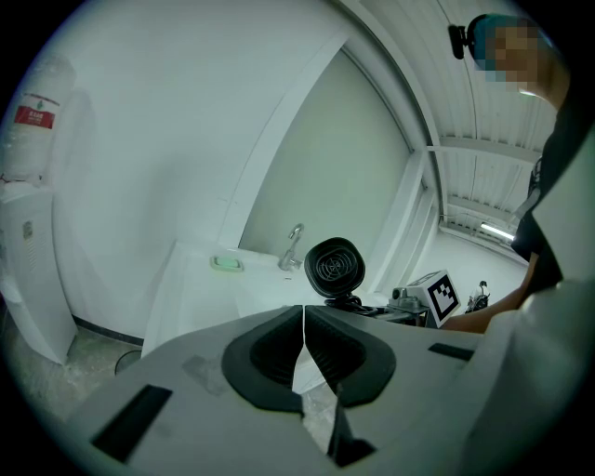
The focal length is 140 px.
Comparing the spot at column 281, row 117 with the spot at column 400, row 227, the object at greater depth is the spot at column 400, row 227.
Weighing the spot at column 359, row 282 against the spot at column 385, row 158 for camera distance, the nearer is the spot at column 359, row 282.
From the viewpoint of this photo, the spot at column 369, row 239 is 1.50 metres away.
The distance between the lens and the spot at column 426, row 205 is 2.01 metres.
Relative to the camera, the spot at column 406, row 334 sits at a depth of 0.05 metres.
